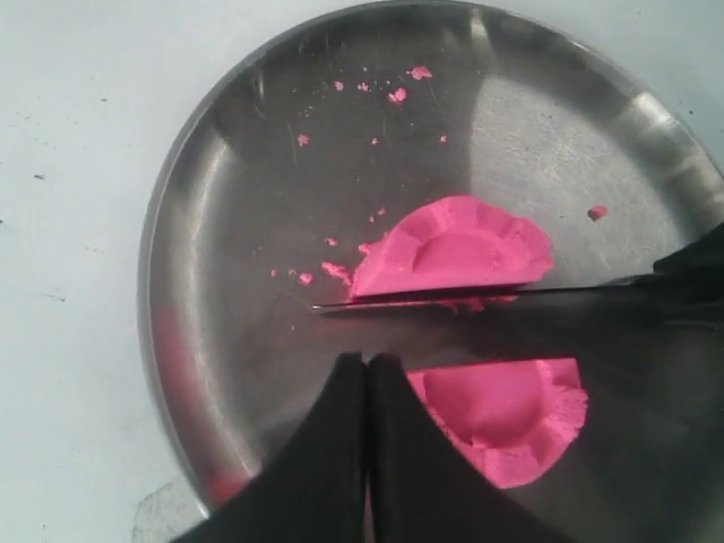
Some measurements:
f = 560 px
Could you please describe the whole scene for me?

A round, shiny metal dish sits on a pale, scuffed surface. In it are two halves of a bright pink item with a fluted edge, along with scattered pink crumbs. A dark blade reaches in from the right between the halves, and dark gripper fingers rise from the bottom edge.

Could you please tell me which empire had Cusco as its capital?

Cusco was the capital of the Inca Empire.

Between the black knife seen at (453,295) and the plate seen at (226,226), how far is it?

Around 8.9 cm, point to point.

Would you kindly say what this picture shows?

It shows a pink, crimped-edged item cut into two halves on a round metal dish, with a dark blade lying between them.

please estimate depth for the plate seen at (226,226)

The camera is 21.0 cm from the plate seen at (226,226).

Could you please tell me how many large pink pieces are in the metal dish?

There are two large pink pieces in the dish.

